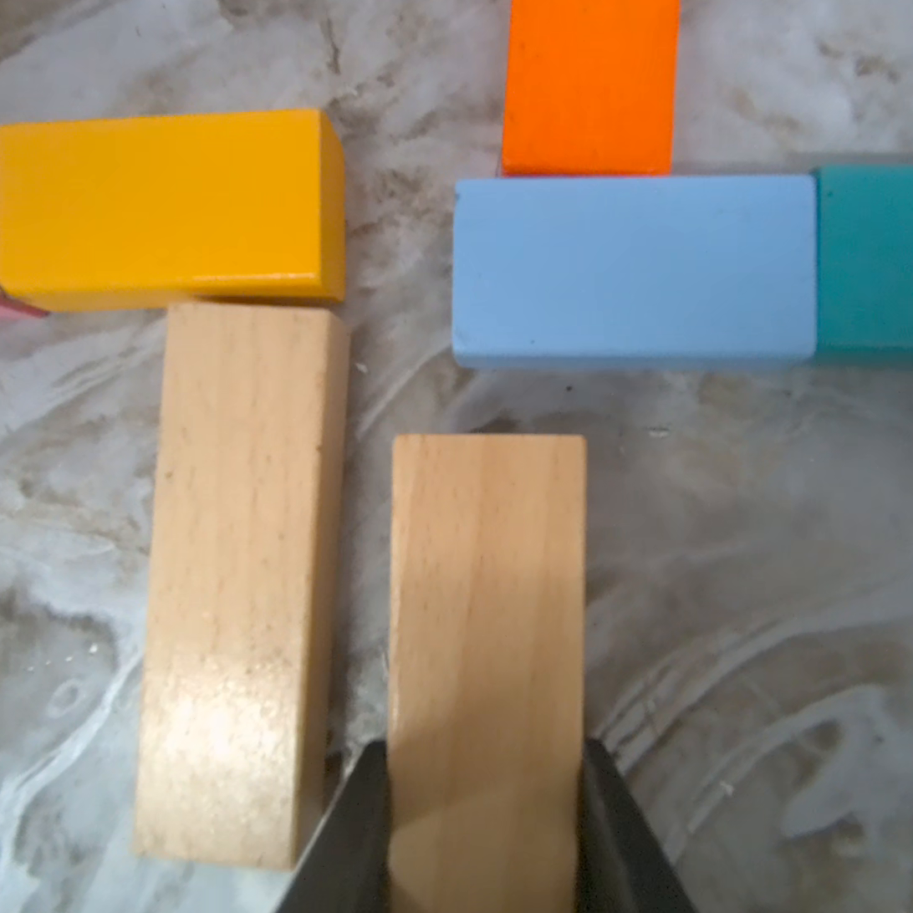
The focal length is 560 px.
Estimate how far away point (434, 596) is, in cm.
8.0
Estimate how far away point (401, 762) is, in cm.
8.1
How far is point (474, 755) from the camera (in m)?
0.08
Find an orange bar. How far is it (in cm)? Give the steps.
Location: (588, 60)
Endpoints: (507, 58), (676, 67)
Span in the image = sqrt((676 - 507)**2 + (67 - 58)**2) = 169 px
Actual span ~ 2.9 cm
Depth = focal length * actual span / span in the image = 560 * 2.9 / 169 = 9.6 cm
